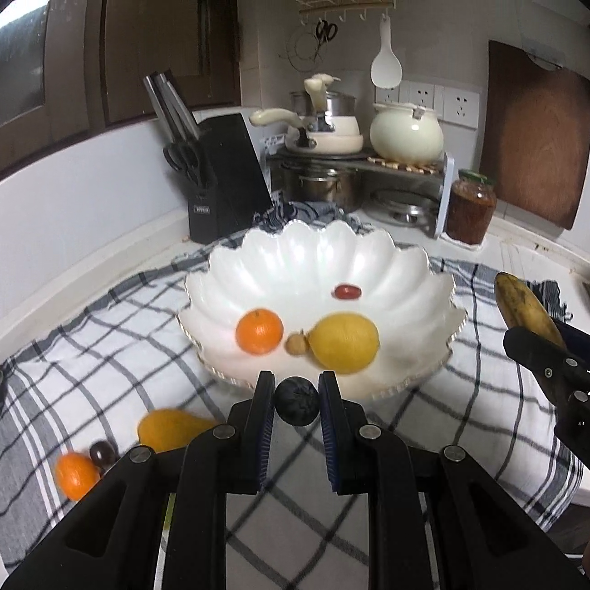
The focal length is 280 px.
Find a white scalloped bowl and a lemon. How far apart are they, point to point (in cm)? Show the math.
White scalloped bowl: at (288, 273), depth ≈ 37.5 cm
Lemon: at (343, 343), depth ≈ 23.2 cm
Gap across the image ≈ 9.2 cm
Depth gap = 37.5 - 23.2 = 14.3 cm
Total distance = √(gap across the image² + depth gap²) = √(9.2² + 14.3²) = 17.0 cm
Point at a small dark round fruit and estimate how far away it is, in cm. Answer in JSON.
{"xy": [295, 396], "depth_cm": 11.2}
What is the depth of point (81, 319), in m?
0.330
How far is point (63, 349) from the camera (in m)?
0.285
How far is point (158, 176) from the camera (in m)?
0.430
